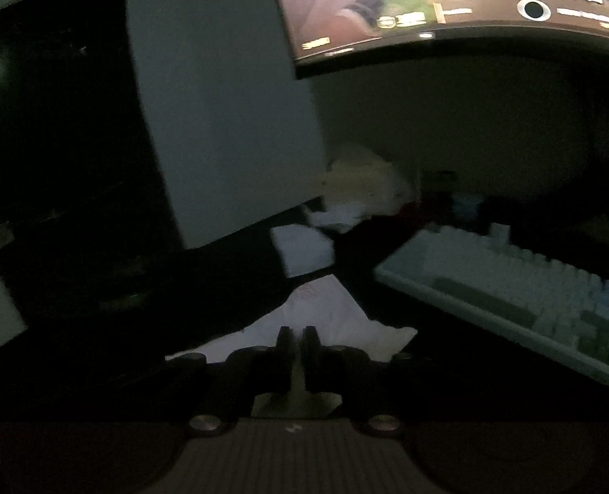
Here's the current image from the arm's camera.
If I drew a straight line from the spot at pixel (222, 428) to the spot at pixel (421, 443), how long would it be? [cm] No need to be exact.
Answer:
4 cm.
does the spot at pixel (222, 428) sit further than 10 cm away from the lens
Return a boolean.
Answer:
False
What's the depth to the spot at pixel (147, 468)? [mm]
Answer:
36 mm.
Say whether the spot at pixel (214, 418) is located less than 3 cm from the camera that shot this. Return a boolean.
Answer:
False
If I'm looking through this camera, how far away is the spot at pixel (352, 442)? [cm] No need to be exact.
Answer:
5 cm.
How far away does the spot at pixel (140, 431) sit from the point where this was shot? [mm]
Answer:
46 mm.
